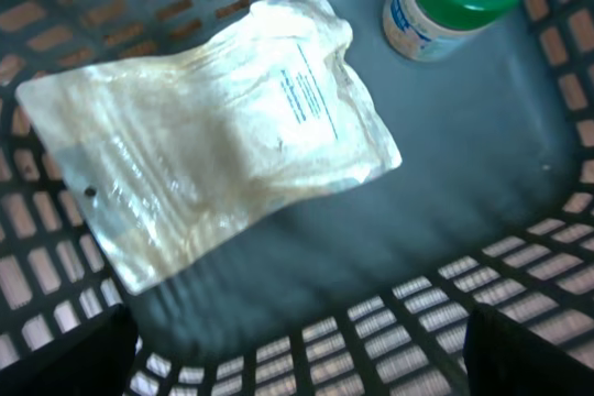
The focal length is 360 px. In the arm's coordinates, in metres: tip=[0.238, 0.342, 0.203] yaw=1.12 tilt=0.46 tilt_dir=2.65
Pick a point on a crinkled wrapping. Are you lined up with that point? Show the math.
Crinkled wrapping: at (226, 130)
Going straight down, the gripper lands at: (278, 242)
Offset right in the image ≈ -0.038 m
Offset up in the image ≈ 0.081 m
Image right, in the arm's axes = (cos(yaw), sin(yaw)) = (cos(1.12), sin(1.12)) = (0.436, 0.900)
Image up, in the arm's axes = (-sin(yaw), cos(yaw)) = (-0.900, 0.436)
Move = offset right * image right + offset up * image up = -0.038 * (0.436, 0.900) + 0.081 * (-0.900, 0.436) = (-0.089, 0.001) m
Goal = tip + move = (0.238, 0.342) + (-0.089, 0.001) = (0.149, 0.343) m
Distance to move = sqrt((-0.089)^2 + 0.001^2) = 0.089 m
Lined up (within 0.02 m)? 0.089 >= 0.02, so no
